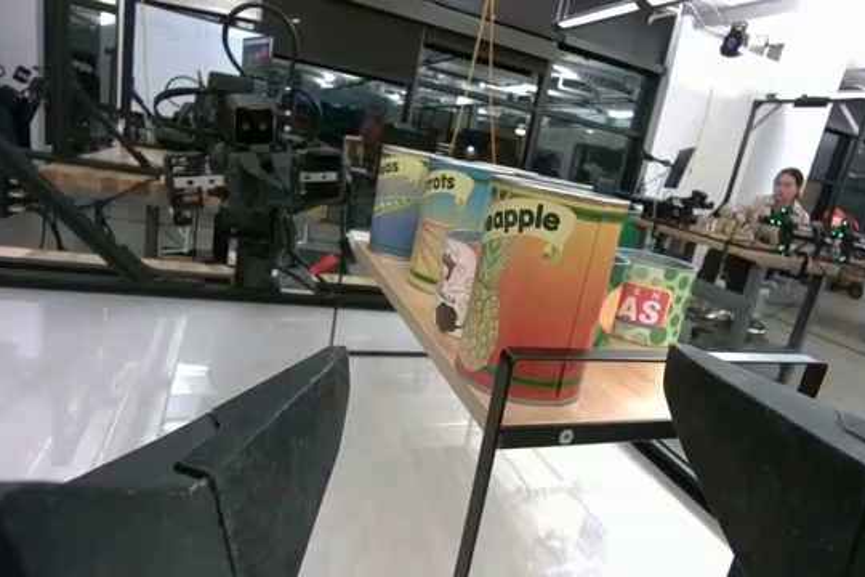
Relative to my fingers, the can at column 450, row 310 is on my left.
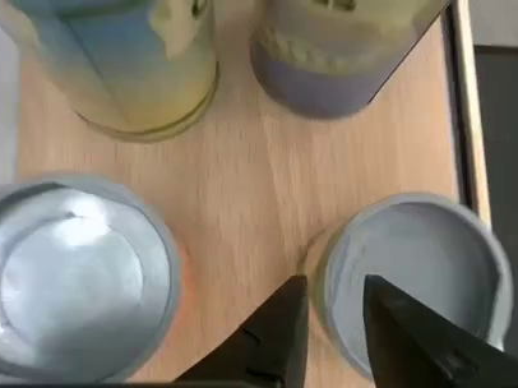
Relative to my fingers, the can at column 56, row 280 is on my left.
